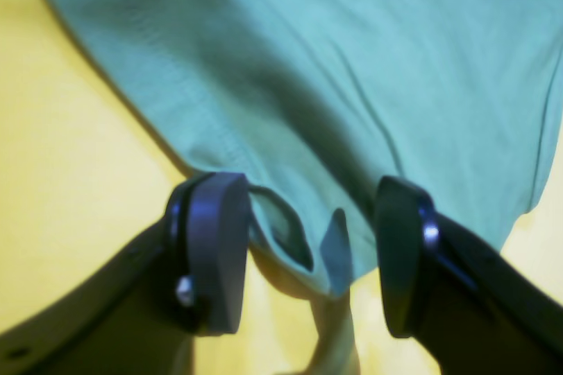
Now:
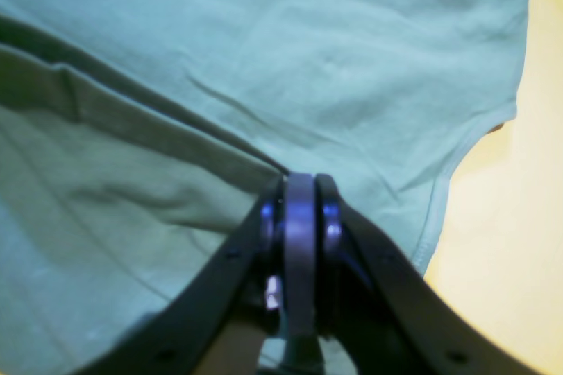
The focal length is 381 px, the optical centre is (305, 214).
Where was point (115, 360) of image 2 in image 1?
on the gripper
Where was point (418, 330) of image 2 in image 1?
on the gripper
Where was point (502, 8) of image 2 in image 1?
out of view
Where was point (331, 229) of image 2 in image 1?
on the gripper
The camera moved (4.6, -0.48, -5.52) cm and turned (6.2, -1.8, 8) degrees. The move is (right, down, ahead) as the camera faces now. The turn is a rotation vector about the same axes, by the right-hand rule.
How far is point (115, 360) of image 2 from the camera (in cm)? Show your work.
Match in image 1: it moves with the camera, so can't triangulate
Estimated depth: about 5.5 cm
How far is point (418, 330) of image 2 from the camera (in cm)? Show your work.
Match in image 1: it moves with the camera, so can't triangulate
Estimated depth: about 6.2 cm
